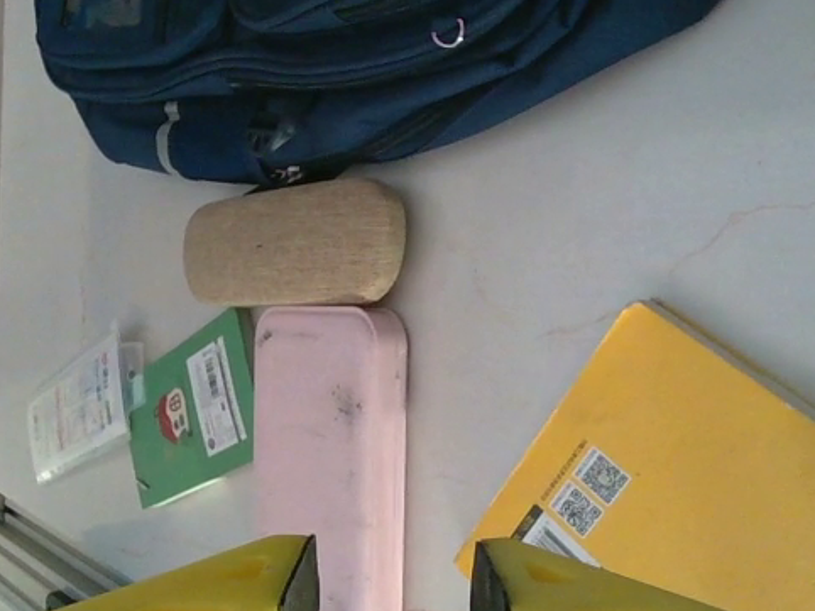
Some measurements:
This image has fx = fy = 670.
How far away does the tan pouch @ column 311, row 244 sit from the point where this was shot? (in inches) 12.8 inches.
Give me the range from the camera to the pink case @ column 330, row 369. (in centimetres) 31.9 centimetres.
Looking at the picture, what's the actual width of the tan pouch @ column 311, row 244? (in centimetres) 5.8 centimetres.
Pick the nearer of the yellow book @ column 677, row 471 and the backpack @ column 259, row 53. The yellow book.
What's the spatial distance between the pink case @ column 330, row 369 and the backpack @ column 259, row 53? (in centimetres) 15.0 centimetres.
